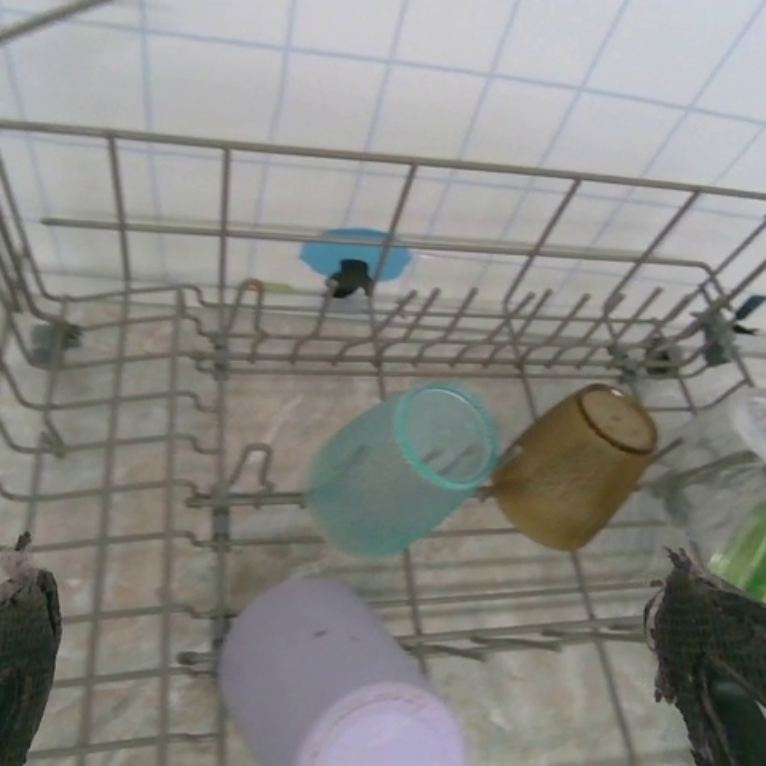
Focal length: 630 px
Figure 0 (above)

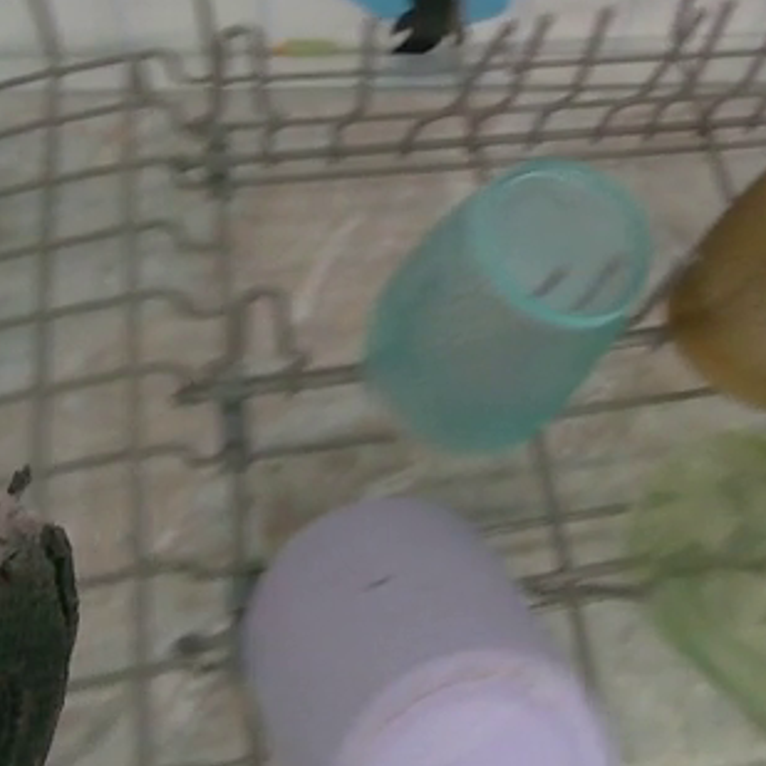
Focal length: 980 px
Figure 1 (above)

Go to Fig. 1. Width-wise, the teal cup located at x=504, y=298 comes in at 66 mm.
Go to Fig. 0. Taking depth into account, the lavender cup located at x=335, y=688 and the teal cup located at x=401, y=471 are 102 mm apart.
